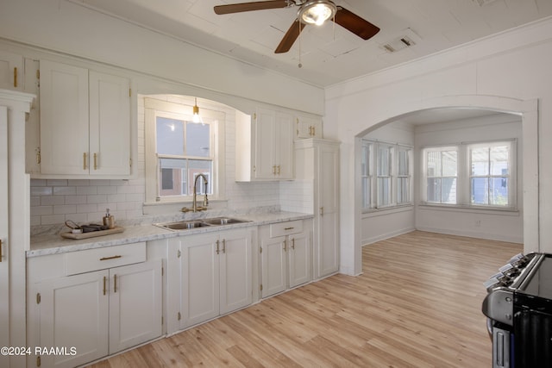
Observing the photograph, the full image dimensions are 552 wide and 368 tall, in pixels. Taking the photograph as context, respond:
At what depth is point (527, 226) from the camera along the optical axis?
9.10ft

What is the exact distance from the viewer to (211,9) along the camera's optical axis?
8.26ft

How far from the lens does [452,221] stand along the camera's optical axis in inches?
286

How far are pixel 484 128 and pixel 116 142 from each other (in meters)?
7.83

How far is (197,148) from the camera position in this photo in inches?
145

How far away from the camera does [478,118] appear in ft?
22.3

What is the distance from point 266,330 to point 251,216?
1.51m

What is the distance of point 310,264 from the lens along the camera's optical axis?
398 cm

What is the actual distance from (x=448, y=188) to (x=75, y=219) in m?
8.13

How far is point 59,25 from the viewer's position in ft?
7.61

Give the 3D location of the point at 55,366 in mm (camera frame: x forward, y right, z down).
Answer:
(2049, -1633, 1355)

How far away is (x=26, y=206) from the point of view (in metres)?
1.94

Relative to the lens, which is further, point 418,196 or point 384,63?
point 418,196

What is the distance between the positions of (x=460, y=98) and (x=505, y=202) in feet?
15.7

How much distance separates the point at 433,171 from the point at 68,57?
26.9ft

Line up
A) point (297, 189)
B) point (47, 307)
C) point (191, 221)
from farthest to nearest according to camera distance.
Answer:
point (297, 189)
point (191, 221)
point (47, 307)

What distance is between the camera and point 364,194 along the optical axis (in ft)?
20.9

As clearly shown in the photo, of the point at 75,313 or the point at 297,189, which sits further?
the point at 297,189

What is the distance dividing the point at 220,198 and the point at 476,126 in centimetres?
668

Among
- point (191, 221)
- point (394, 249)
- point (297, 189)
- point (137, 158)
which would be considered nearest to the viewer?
point (137, 158)

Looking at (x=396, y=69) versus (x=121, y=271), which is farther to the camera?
(x=396, y=69)

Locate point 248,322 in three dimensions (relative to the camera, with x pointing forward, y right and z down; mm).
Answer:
(2887, -284, 1450)

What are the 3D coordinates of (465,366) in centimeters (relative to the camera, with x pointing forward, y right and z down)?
(218, 149, 144)
